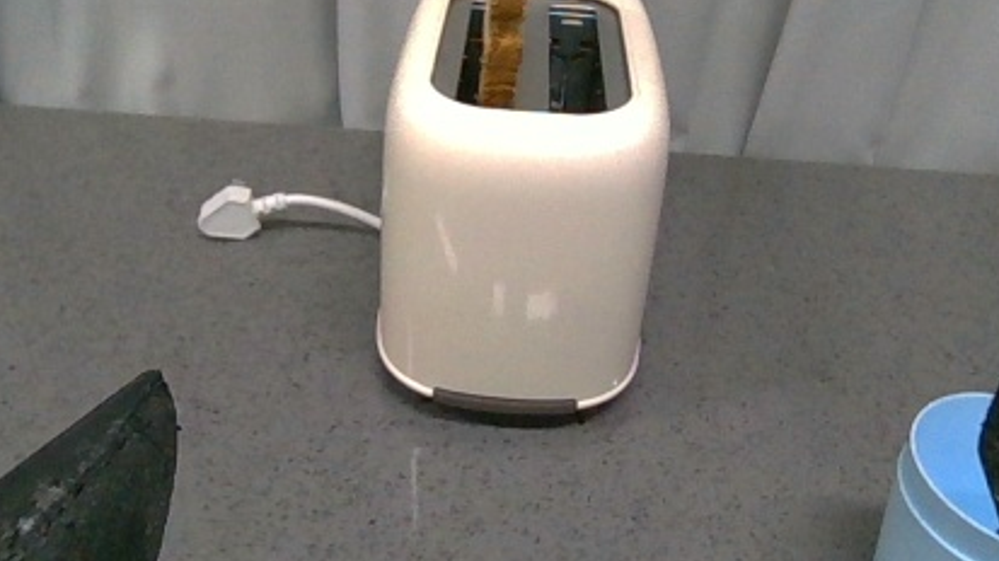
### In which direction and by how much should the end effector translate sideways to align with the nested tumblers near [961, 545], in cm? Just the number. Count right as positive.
16.1

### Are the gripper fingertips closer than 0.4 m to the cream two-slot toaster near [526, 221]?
Yes

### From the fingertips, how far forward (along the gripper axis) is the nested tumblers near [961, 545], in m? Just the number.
0.162

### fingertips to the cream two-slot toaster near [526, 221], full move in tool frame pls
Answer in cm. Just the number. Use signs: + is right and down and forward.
[0.9, 14.0, 28.8]

